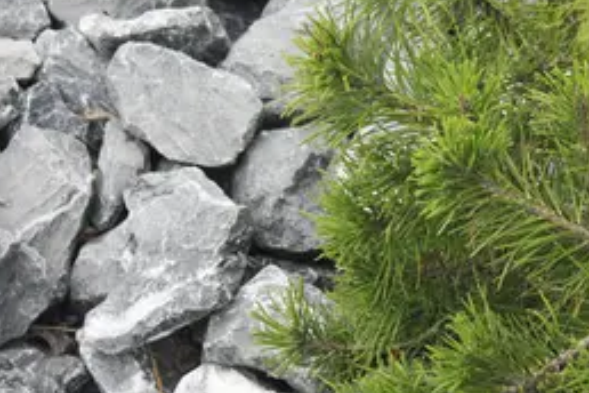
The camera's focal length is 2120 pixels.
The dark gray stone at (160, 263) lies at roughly 117.5 centimeters from the camera.
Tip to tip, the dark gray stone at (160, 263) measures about 11.7 centimeters.
